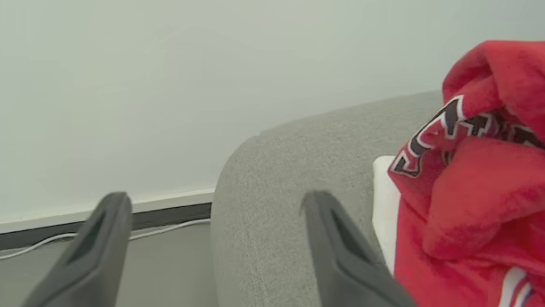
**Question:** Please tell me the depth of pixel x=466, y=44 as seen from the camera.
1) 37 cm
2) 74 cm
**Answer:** 2)

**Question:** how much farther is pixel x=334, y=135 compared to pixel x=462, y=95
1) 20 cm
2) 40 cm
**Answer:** 1)

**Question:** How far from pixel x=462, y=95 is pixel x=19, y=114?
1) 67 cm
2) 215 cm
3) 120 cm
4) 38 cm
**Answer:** 1)

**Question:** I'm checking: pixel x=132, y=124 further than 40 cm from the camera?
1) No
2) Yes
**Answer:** 2)

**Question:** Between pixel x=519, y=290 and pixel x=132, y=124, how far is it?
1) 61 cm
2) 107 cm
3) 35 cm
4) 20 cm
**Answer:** 1)

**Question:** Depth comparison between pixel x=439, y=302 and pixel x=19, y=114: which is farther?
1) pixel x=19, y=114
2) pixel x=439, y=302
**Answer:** 1)

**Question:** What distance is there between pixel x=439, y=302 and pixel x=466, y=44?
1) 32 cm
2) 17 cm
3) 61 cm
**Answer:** 3)

